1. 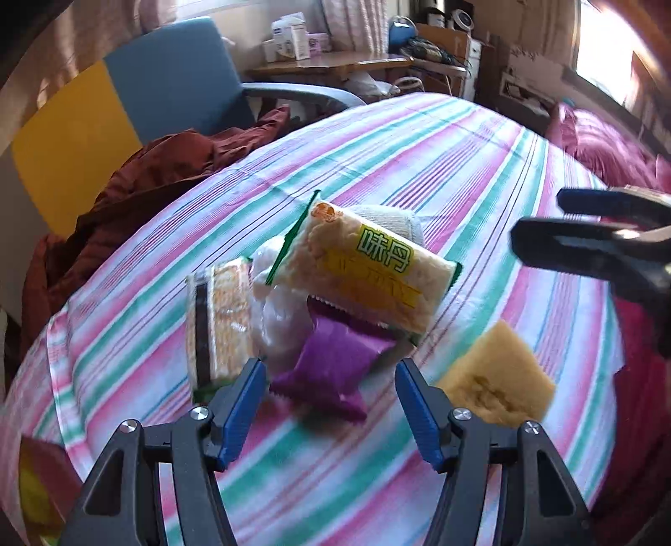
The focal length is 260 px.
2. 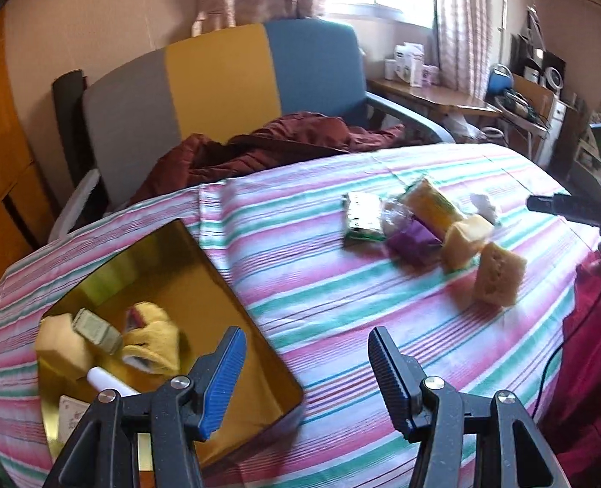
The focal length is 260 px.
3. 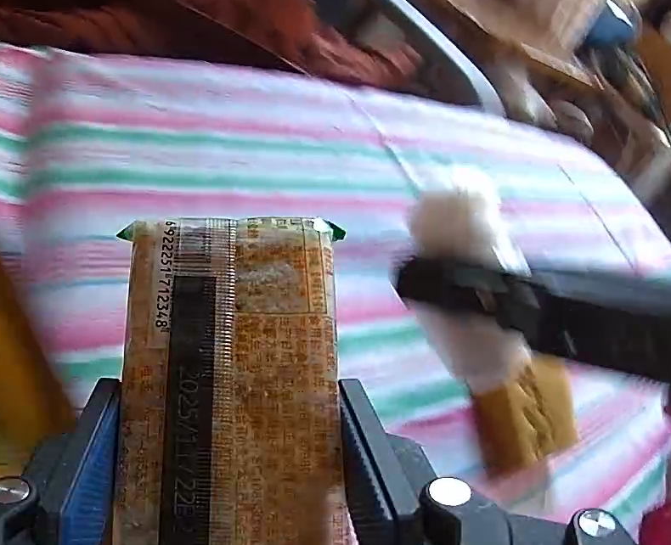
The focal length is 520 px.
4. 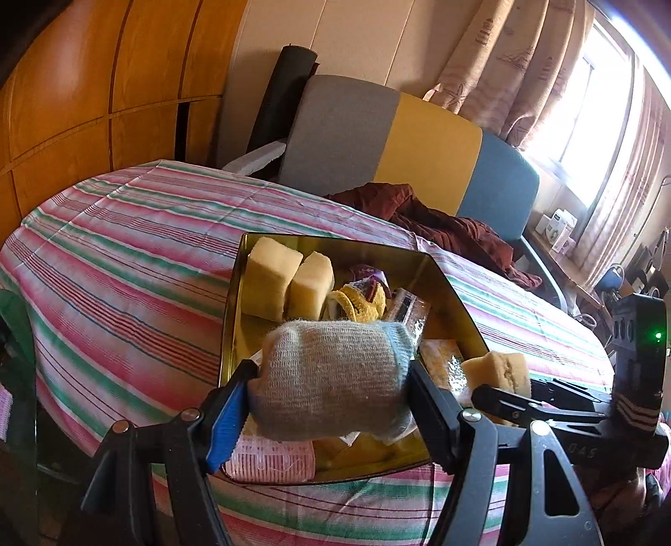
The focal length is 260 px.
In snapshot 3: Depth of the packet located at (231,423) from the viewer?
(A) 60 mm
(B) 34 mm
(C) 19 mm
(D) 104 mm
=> (D) 104 mm
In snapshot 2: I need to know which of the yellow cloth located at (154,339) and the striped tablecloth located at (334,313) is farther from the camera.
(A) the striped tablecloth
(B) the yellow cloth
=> (A) the striped tablecloth
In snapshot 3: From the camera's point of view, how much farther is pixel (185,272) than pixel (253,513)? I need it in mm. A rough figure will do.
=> 21 mm
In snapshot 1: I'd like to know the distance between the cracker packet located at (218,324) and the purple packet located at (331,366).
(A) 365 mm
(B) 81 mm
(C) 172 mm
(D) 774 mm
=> (B) 81 mm
